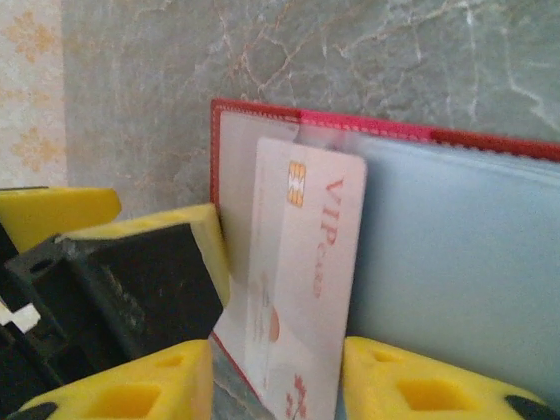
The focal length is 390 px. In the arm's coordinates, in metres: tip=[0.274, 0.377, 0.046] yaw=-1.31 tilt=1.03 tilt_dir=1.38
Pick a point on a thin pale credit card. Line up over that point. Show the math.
Thin pale credit card: pixel (309, 189)
Spot straight below the gripper: (327, 340)
Error right in the picture ≈ -0.006 m
Error up in the picture ≈ 0.040 m
Picture right, in the arm's axes = (cos(yaw), sin(yaw)) = (cos(-1.31), sin(-1.31)) = (0.258, -0.966)
Picture up, in the arm's axes = (-sin(yaw), cos(yaw)) = (0.966, 0.258)
Move = error right × picture right + error up × picture up = -0.006 × (0.258, -0.966) + 0.040 × (0.966, 0.258) = (0.037, 0.016) m
New position = tip + move = (0.274, 0.377) + (0.037, 0.016) = (0.311, 0.393) m
Distance to move = √(0.037² + 0.016²) = 0.040 m
Already lined up (within 0.02 m)? 0.040 ≥ 0.02, so no
